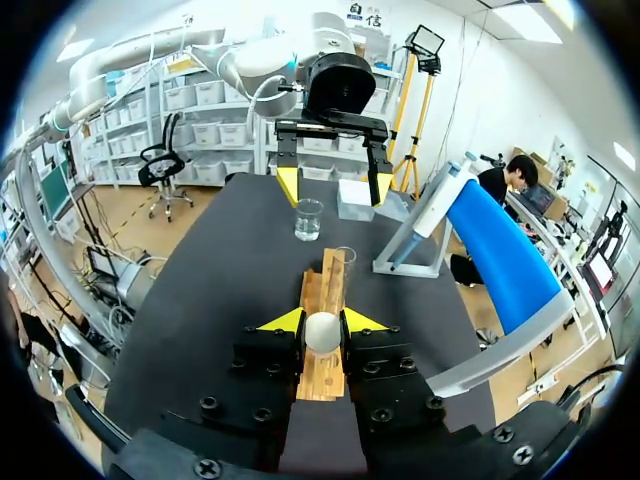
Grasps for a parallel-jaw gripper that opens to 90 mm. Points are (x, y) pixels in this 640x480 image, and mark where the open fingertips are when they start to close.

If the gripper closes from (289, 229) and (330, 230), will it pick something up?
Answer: No

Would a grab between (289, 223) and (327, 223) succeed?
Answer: Yes

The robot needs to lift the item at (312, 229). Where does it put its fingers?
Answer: [[289, 224], [327, 223]]

